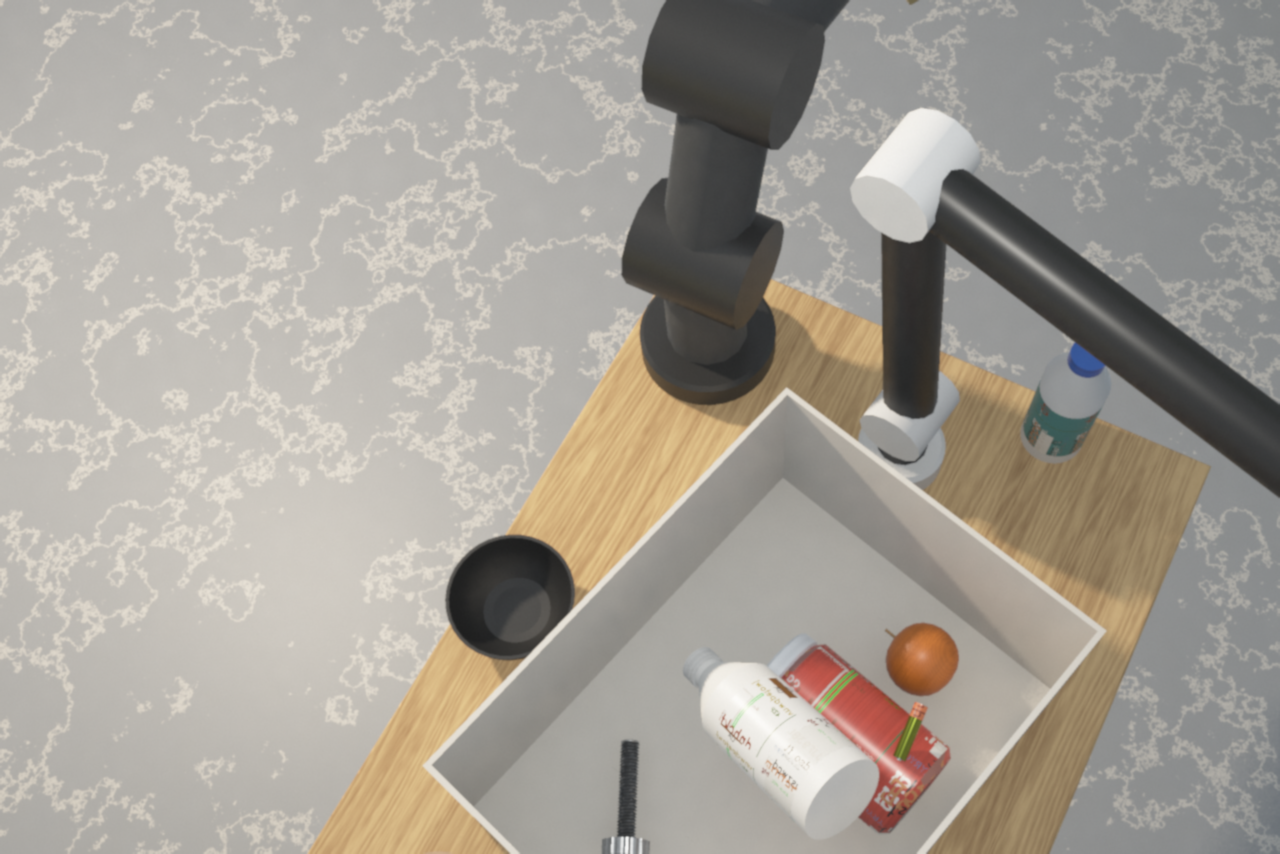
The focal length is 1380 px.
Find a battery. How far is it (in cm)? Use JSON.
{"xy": [910, 731], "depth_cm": 103.4}
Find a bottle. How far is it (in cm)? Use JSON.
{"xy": [782, 743], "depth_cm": 97.8}
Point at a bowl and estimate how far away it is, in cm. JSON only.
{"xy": [509, 596], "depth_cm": 120.9}
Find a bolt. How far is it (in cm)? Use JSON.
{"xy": [627, 806], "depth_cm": 110.1}
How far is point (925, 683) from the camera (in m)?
1.10
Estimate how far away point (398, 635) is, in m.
1.95
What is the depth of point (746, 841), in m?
1.11
